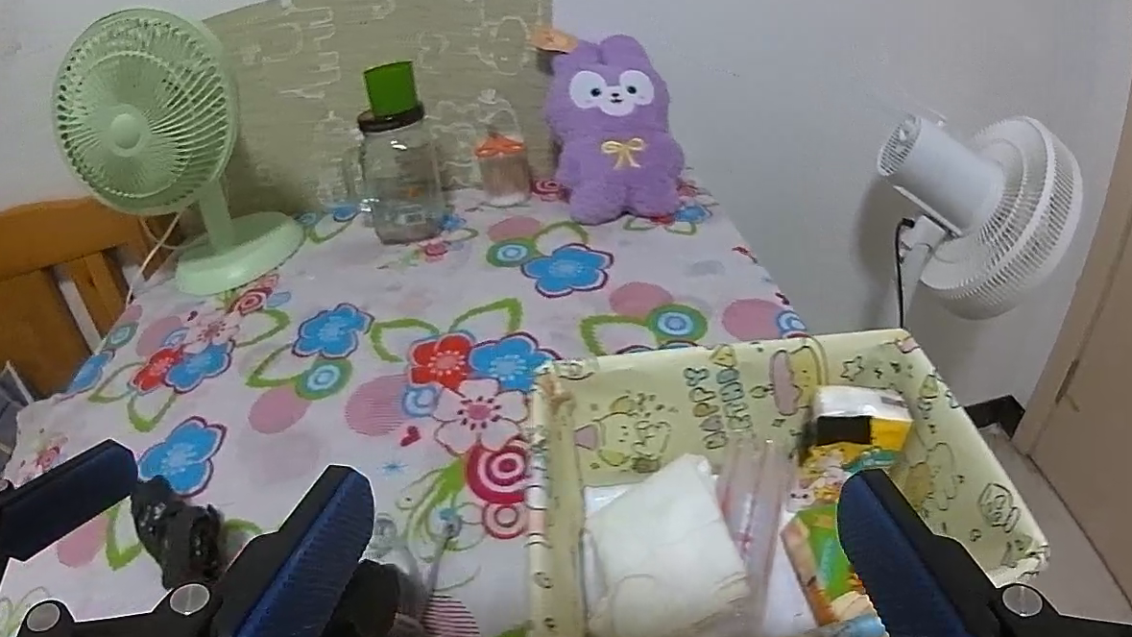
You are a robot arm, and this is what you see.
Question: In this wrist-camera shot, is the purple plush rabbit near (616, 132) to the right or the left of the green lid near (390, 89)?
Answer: Right.

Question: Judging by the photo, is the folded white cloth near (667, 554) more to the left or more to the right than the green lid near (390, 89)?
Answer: Right.

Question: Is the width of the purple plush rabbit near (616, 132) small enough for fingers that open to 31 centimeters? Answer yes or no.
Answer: Yes.

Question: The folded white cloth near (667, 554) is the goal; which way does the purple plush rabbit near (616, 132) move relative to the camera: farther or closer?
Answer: Closer.

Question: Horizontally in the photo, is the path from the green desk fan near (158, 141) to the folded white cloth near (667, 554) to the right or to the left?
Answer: Right.

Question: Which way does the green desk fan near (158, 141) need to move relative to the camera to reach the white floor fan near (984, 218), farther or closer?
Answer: Farther.

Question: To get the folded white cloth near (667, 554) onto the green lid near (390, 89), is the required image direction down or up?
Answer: Up.

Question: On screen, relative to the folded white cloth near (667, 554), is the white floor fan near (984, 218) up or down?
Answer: Up.

